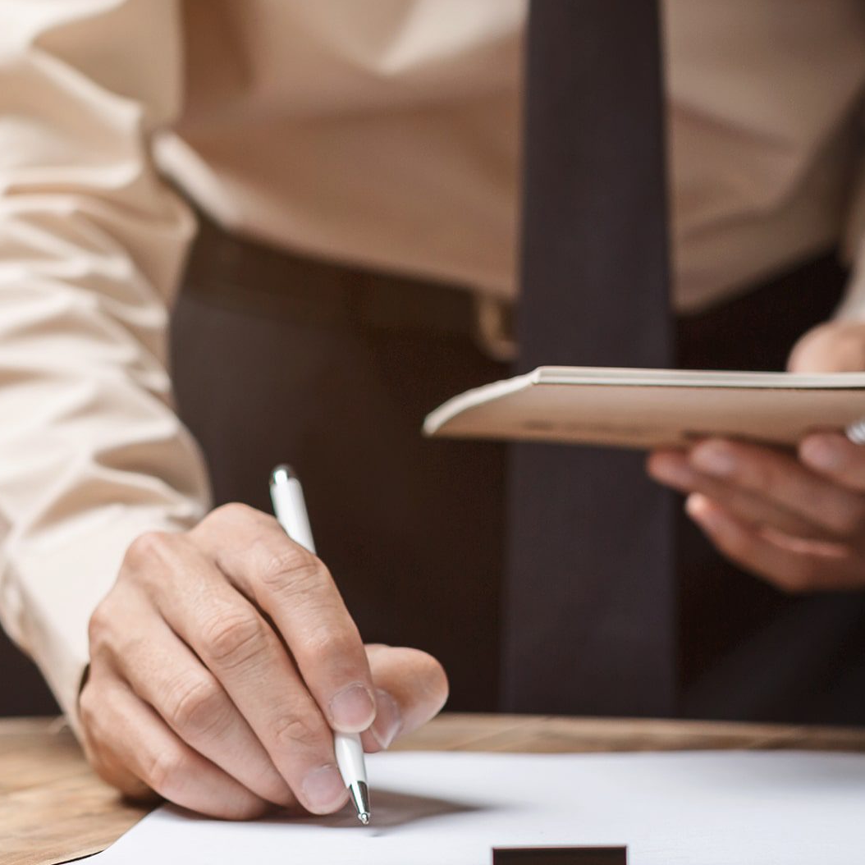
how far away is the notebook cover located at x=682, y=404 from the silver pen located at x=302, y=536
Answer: 15 centimetres
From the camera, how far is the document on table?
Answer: 72 centimetres
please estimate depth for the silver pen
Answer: 80 centimetres
